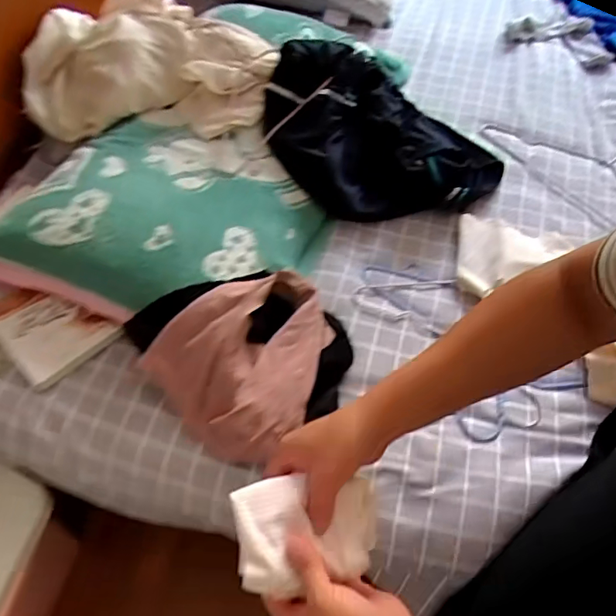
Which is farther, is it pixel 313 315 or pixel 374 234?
pixel 374 234

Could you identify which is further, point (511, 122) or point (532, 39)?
point (532, 39)

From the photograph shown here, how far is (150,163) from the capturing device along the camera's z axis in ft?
2.543

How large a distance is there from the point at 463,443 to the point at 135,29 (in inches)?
31.50

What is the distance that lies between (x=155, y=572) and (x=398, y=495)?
60.6 cm

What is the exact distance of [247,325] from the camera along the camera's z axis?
2.087ft

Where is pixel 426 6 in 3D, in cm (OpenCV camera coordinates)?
(28.0, -71.0, 123.5)

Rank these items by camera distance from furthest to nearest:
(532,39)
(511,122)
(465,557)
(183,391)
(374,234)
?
1. (532,39)
2. (511,122)
3. (374,234)
4. (183,391)
5. (465,557)

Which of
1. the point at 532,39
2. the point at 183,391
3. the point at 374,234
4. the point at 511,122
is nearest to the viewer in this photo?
the point at 183,391

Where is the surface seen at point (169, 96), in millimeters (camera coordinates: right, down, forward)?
(-220, -337, 836)

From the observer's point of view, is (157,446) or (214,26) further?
(214,26)

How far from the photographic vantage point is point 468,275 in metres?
0.764

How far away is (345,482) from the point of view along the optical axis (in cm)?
45.5

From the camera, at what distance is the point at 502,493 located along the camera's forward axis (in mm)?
593

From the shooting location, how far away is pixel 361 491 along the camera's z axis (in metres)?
0.455

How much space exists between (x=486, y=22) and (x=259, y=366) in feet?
3.414

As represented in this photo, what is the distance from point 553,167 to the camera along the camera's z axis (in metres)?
0.926

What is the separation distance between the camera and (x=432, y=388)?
1.525 feet

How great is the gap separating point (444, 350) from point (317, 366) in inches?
9.04

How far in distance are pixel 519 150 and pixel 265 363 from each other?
0.632m

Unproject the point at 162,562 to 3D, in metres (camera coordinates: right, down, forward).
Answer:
(-0.274, 0.479, 0.986)

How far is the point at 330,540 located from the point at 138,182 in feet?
1.788

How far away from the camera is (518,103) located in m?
1.012
